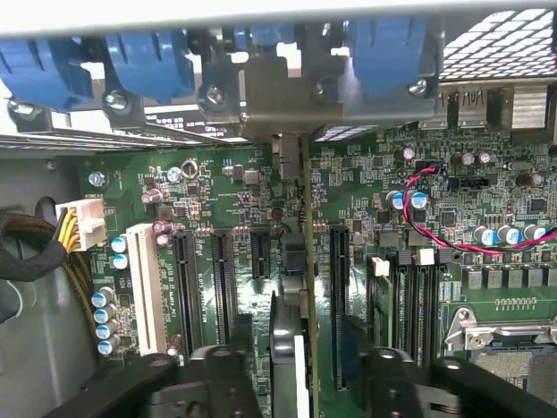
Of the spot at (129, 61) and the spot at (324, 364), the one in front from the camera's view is the spot at (129, 61).
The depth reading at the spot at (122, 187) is 186 millimeters.
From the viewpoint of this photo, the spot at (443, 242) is 181 millimeters away.
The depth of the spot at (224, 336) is 193 millimeters.
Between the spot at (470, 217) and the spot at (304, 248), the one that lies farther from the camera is the spot at (470, 217).
